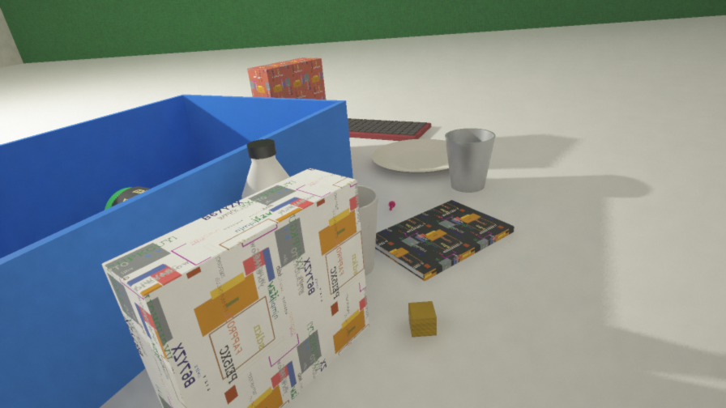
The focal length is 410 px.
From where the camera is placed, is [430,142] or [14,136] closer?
[430,142]

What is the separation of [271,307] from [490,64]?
1954 millimetres

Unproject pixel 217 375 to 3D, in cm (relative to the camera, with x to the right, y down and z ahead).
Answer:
(-10.6, 12.5, 30.3)

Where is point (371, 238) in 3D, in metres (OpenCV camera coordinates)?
(0.011, 0.043, 0.520)

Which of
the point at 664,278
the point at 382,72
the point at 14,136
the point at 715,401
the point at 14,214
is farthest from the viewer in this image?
the point at 382,72

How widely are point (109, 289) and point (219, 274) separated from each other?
16.8 cm

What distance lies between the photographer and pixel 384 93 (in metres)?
1.56

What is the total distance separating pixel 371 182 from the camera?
32.12 inches

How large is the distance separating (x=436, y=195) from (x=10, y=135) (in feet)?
4.87

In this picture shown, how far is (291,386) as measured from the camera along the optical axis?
37.3 cm

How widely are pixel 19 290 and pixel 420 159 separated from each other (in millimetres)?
717

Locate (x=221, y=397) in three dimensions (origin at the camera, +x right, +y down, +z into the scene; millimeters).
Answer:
(-106, 145, 311)

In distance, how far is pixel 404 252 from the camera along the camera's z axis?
0.57 m

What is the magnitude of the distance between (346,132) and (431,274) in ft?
1.05

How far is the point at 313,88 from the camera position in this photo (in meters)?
0.90

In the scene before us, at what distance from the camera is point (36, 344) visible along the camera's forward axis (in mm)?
331

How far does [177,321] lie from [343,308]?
17.8 centimetres

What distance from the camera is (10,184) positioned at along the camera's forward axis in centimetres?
62.7

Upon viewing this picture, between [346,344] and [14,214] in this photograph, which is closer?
[346,344]

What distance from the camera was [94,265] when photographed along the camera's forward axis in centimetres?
36.4

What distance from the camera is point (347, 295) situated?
41.0 centimetres

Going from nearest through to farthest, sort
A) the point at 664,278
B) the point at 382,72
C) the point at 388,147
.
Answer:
the point at 664,278
the point at 388,147
the point at 382,72
